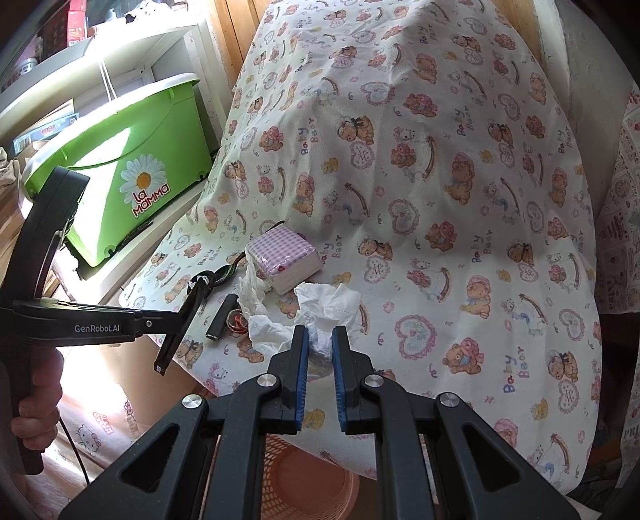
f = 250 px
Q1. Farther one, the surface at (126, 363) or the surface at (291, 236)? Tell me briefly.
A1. The surface at (126, 363) sits farther back.

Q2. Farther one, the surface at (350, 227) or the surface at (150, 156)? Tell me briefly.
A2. The surface at (150, 156) sits farther back.

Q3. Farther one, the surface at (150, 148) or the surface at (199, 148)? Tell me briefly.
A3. The surface at (199, 148) sits farther back.

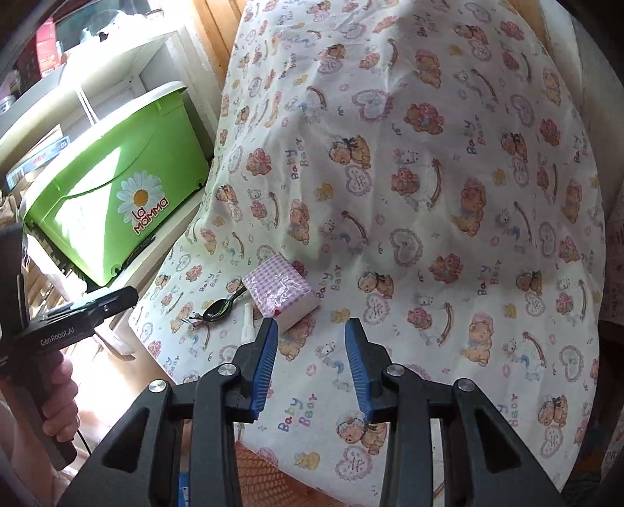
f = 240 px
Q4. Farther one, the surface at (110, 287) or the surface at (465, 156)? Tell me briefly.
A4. The surface at (110, 287) sits farther back.

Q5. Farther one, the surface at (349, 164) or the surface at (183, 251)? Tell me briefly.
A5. The surface at (183, 251) sits farther back.

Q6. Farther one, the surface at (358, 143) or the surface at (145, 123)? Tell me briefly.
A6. The surface at (145, 123) sits farther back.

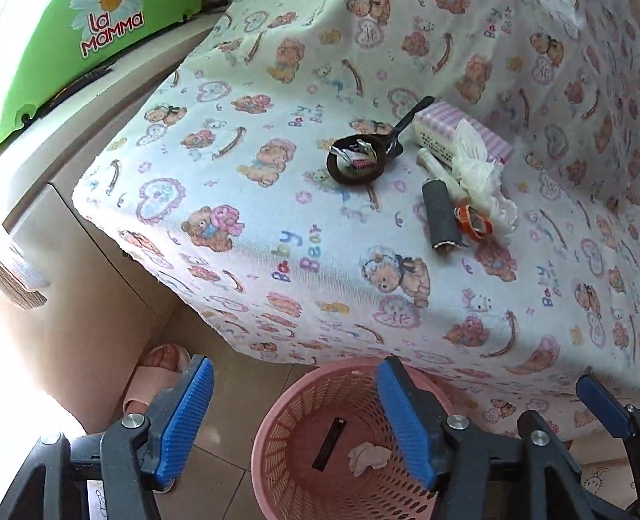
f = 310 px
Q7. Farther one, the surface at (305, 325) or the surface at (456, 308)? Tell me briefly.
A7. The surface at (305, 325) sits farther back.

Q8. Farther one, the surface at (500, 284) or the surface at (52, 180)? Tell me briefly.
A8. The surface at (52, 180) sits farther back.

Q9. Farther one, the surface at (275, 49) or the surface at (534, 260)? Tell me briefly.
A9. The surface at (275, 49) sits farther back.

